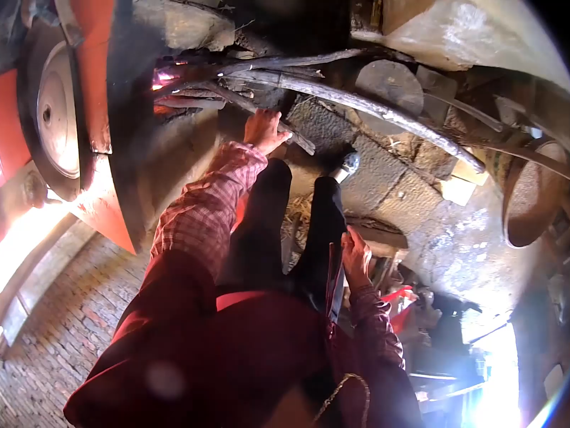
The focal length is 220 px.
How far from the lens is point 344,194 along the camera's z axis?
1.053m

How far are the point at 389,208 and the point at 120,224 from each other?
111.4 cm

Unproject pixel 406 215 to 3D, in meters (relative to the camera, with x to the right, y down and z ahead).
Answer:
(0.635, 0.002, 1.022)

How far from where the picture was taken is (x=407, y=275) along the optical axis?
123.2cm

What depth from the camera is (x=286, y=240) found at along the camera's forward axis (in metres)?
1.169

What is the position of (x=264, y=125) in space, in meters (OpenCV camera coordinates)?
(-0.038, -0.179, 0.419)

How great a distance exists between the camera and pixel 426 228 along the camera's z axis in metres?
1.041

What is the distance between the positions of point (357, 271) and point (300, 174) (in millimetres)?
681

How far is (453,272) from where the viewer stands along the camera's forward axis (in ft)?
3.712

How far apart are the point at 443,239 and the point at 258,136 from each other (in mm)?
1249

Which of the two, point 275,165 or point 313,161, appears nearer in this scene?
point 275,165

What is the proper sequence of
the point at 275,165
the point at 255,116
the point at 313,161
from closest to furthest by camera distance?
1. the point at 255,116
2. the point at 275,165
3. the point at 313,161

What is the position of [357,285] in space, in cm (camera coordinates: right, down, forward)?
(15.9, 15.4, 44.3)

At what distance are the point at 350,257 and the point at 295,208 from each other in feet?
2.225

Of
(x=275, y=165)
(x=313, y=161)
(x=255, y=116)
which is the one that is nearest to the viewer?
(x=255, y=116)

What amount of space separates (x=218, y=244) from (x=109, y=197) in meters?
0.397

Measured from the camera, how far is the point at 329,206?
75.4 centimetres

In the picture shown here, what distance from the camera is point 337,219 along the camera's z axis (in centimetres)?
71.2

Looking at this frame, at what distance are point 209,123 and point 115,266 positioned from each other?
108.0 centimetres

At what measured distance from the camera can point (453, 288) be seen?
1183 mm

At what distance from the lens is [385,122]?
1.864 ft
